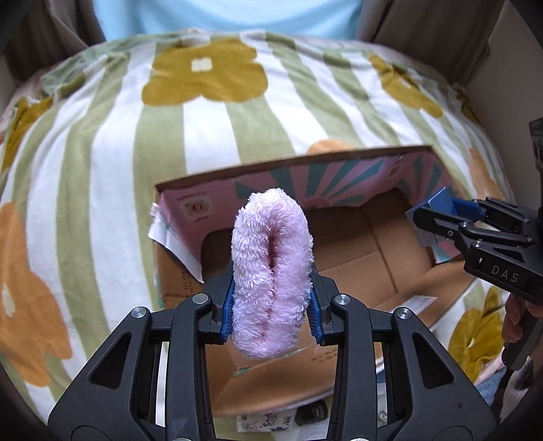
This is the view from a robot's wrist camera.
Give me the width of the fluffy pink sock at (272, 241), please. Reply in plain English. Something like 3.1 cm.
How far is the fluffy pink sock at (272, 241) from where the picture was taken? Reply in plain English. Around 8.3 cm.
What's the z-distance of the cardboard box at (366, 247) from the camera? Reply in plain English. About 24.4 cm.
